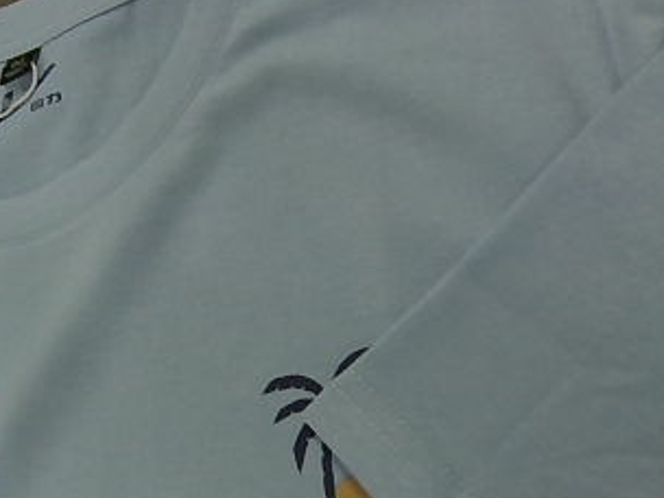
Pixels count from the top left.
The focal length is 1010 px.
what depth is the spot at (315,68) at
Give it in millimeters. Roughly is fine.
about 330 mm
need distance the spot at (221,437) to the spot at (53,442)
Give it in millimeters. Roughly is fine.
about 61 mm
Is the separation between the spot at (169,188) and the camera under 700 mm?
yes
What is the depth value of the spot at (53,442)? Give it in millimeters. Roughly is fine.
about 324 mm
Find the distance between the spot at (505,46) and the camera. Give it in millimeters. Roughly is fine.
about 311 mm
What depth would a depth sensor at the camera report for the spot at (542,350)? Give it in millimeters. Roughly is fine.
about 282 mm
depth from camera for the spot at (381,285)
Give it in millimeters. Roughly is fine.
about 303 mm
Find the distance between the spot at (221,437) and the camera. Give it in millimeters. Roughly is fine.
about 306 mm
